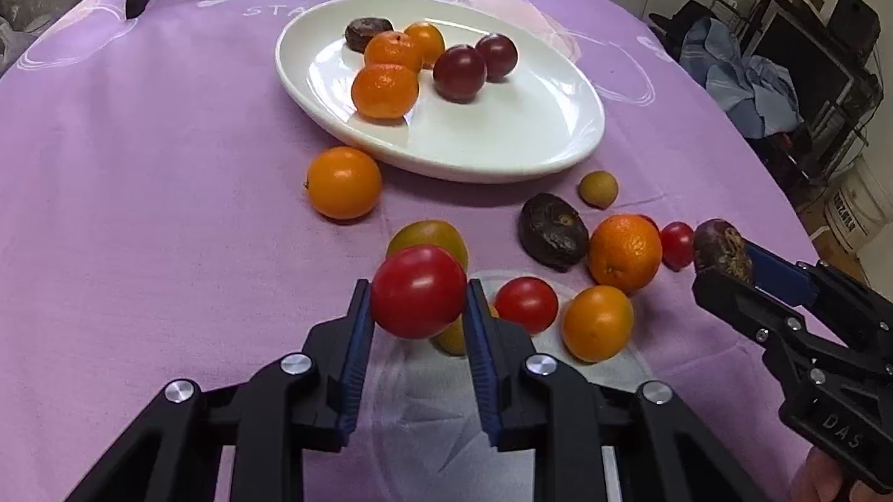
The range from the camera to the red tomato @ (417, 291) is 106 mm.
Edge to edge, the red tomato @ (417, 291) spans 28 mm.
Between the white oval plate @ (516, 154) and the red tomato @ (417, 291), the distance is 177 mm.
